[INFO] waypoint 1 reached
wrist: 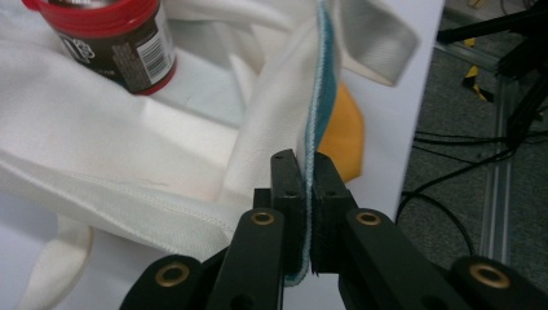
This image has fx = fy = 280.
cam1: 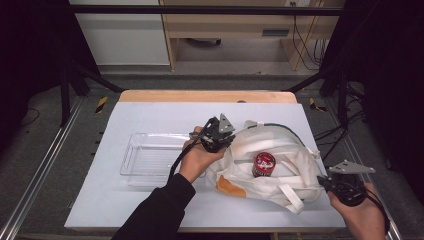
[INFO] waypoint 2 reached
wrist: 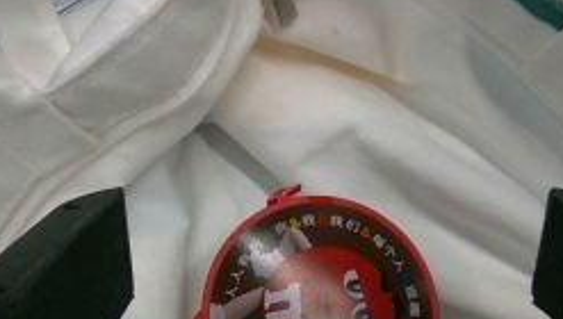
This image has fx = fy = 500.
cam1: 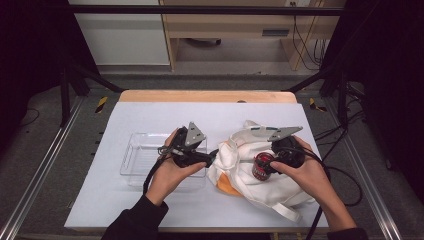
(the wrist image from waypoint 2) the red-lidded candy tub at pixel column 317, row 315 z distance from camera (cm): 12.6
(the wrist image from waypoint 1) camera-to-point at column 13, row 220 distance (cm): 16.1
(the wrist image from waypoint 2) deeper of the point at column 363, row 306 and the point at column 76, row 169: point at column 76, row 169
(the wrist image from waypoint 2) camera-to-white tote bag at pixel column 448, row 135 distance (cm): 19.7
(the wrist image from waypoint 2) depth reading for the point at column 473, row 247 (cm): 17.6
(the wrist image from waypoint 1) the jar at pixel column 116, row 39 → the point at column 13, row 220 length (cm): 12.0
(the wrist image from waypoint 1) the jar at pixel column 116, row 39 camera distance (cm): 15.4
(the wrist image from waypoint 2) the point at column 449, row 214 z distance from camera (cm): 17.6
